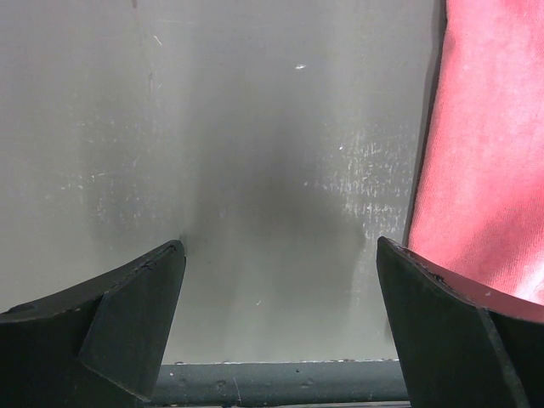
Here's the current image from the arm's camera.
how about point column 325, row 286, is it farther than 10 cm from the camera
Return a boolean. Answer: true
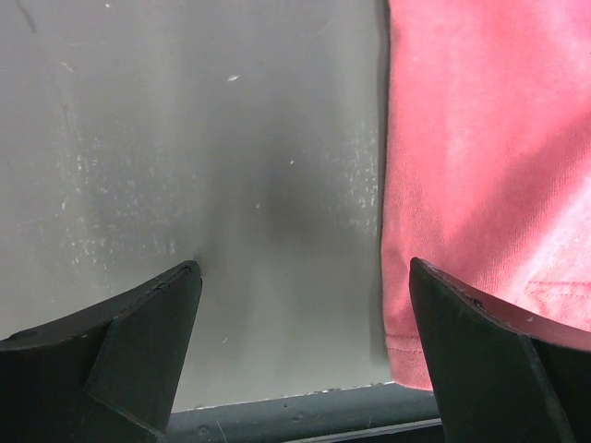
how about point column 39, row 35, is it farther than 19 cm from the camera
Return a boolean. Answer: false
